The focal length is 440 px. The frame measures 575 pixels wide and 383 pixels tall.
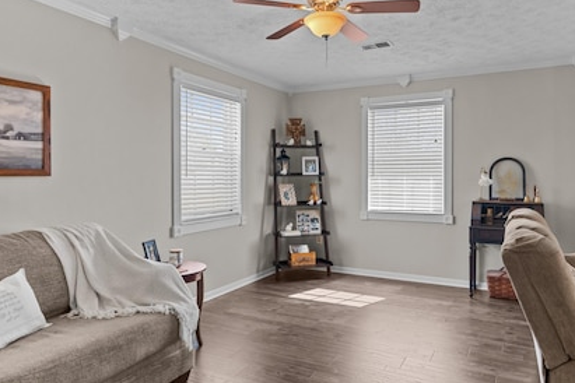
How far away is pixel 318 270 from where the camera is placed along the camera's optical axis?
565cm

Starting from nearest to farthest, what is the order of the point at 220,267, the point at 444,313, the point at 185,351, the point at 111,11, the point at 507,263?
1. the point at 507,263
2. the point at 185,351
3. the point at 111,11
4. the point at 444,313
5. the point at 220,267

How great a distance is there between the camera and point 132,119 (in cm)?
385

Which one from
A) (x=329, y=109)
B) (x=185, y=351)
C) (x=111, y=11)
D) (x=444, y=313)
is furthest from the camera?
(x=329, y=109)

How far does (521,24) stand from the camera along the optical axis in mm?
3490

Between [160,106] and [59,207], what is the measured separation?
131 centimetres

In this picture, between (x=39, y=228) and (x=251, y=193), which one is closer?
(x=39, y=228)

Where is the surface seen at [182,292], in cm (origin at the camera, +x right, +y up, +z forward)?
(-66, -65, 287)

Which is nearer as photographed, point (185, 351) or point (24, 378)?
point (24, 378)

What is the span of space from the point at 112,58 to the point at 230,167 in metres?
1.80

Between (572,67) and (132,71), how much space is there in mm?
4370

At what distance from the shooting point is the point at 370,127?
561 cm

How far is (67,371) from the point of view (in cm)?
208

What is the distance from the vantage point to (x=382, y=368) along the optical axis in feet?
9.70

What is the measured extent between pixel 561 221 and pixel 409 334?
235cm

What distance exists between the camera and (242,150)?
17.1 feet

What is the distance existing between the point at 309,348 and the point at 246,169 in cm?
255

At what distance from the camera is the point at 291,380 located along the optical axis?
2.81 m

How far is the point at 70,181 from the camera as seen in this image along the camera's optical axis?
11.1 feet

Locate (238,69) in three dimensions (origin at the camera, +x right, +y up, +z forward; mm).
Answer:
(-548, 1394, 5021)

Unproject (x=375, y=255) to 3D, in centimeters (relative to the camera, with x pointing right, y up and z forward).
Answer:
(115, -82, 565)

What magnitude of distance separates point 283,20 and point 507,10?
1713 millimetres

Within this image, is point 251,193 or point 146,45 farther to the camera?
point 251,193
